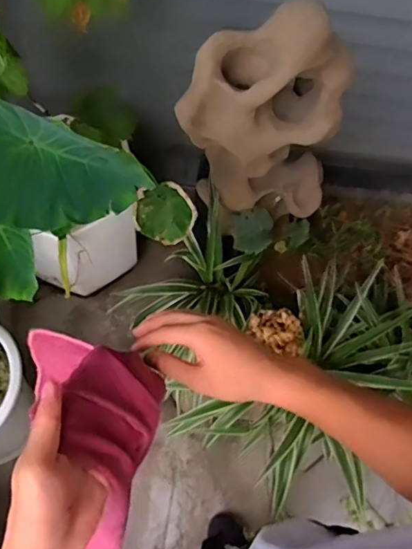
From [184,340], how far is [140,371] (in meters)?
0.05

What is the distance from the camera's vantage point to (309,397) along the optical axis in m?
0.45

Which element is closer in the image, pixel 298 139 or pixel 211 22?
pixel 298 139

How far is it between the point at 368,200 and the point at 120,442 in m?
1.42

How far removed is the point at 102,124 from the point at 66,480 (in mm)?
967

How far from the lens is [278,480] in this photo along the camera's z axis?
117.9 centimetres

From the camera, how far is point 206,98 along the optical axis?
885mm

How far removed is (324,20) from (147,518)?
1.26 metres

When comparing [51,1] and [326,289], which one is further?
[326,289]

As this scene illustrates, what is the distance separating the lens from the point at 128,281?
1607mm

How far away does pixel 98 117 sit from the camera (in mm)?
1160

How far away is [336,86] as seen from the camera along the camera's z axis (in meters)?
0.89

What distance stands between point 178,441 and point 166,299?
0.41 meters

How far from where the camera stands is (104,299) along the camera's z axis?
1592 mm

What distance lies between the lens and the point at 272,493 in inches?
46.68

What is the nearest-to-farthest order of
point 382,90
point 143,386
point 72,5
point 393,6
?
point 143,386
point 72,5
point 393,6
point 382,90

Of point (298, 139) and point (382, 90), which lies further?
point (382, 90)

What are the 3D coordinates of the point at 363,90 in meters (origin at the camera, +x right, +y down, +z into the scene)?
(0.489, -0.570, 1.484)

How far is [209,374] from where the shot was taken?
0.46 metres

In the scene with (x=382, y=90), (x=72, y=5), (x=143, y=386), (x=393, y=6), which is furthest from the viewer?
(x=382, y=90)

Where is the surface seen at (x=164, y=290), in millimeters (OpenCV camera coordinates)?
(-110, 42, 1317)

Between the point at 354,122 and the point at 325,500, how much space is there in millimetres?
1142

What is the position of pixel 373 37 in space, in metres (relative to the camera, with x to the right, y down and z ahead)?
(0.475, -0.670, 1.341)
